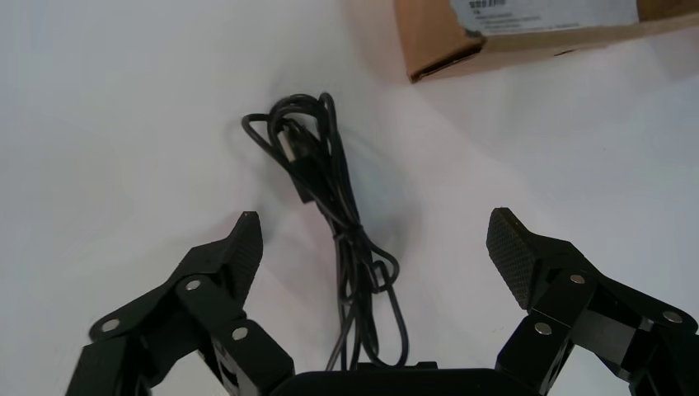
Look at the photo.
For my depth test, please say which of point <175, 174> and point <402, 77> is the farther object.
Point <402, 77>, I'd say.
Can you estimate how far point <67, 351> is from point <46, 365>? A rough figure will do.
Approximately 7 mm.
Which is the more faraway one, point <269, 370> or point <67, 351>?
Point <67, 351>, by depth.
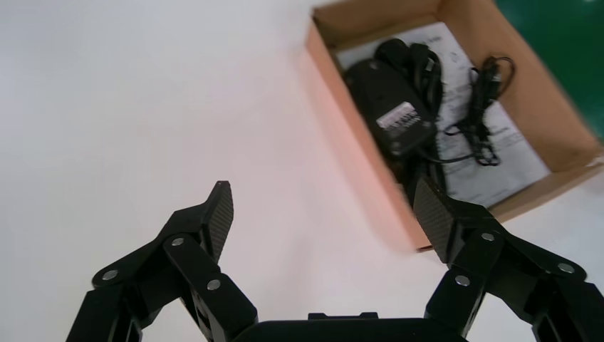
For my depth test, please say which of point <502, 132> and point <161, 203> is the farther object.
Point <502, 132>, I'd say.
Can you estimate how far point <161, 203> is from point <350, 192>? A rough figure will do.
Approximately 167 mm.
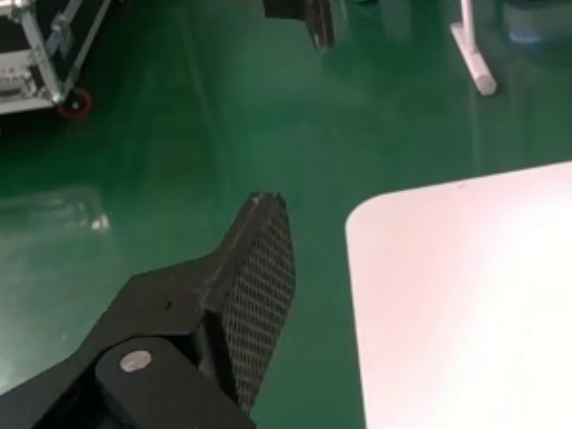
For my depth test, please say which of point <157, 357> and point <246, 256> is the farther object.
Point <246, 256>, I'd say.
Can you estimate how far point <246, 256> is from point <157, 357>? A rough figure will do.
Approximately 28 mm.
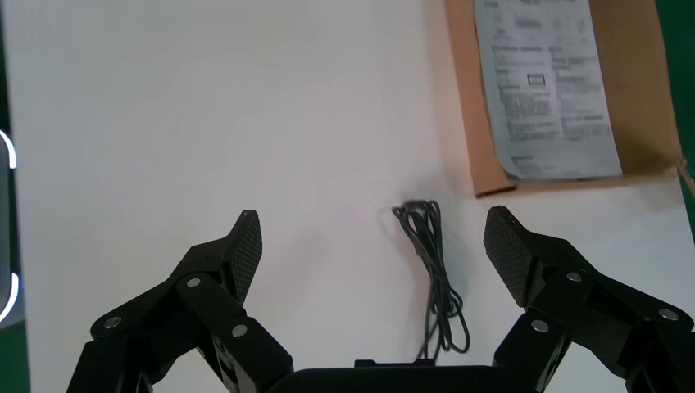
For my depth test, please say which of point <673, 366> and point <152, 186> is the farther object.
Point <152, 186>, I'd say.
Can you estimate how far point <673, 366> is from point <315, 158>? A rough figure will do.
Approximately 232 mm.
